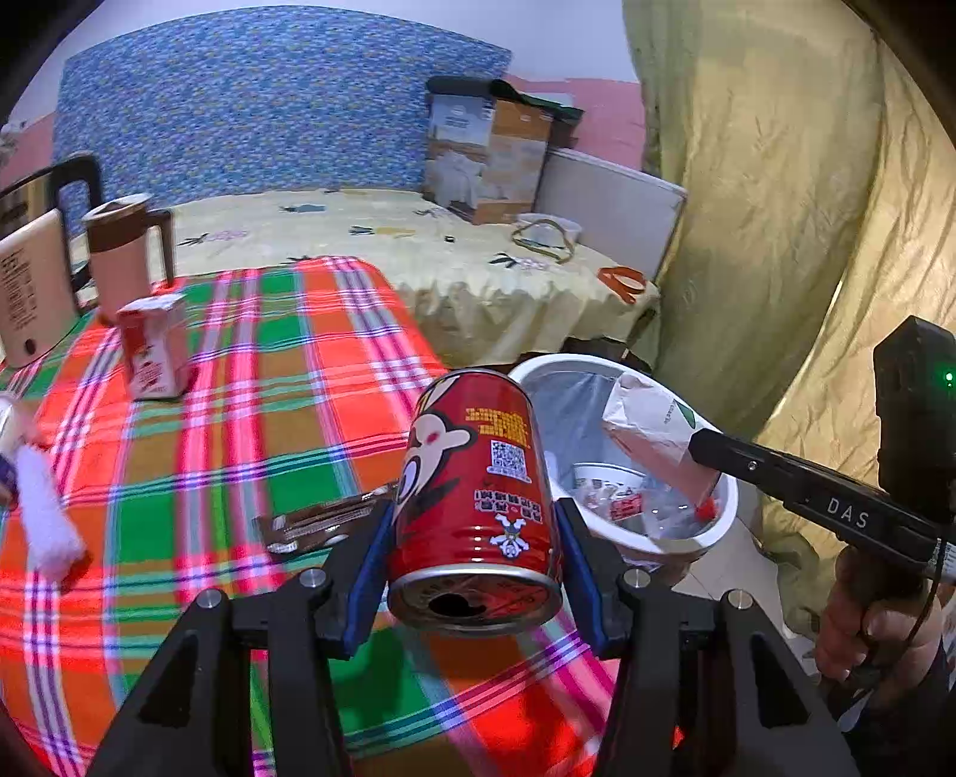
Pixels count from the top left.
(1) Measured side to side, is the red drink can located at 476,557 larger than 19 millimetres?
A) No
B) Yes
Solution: B
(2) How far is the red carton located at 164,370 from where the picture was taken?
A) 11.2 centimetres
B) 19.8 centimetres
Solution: B
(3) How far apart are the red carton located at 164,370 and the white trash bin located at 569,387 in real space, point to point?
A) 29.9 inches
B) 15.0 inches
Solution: B
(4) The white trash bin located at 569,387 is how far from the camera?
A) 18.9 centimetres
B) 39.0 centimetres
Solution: B
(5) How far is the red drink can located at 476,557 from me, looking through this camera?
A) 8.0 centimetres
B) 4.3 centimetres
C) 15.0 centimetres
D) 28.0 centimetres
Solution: A
